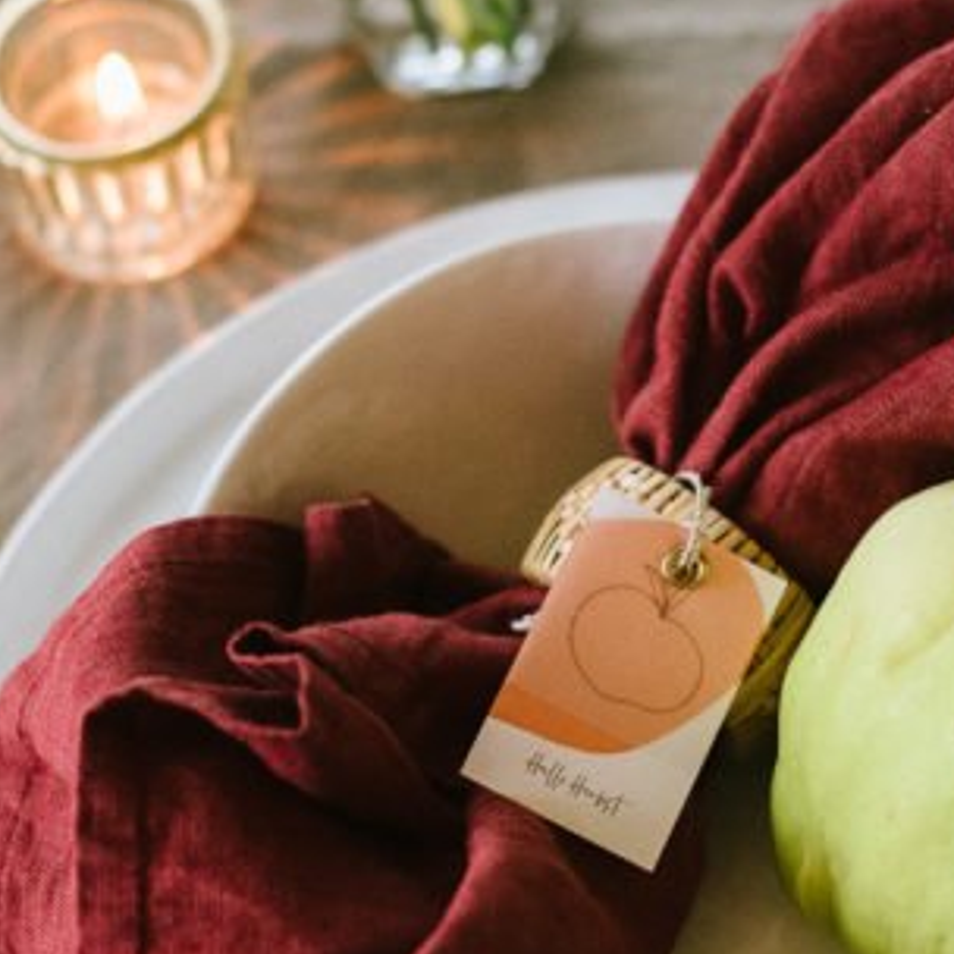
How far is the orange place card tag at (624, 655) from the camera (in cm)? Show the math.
Edges: (702, 498), (541, 821)
True size: about 7.2 cm
Size in pixels = sqrt((702 - 541)^2 + (821 - 498)^2) = 361 px
Focal length: about 2670 px
Distance = focal length * true size / size in pixels = 2670 * 7.2 / 361 = 53.3 cm
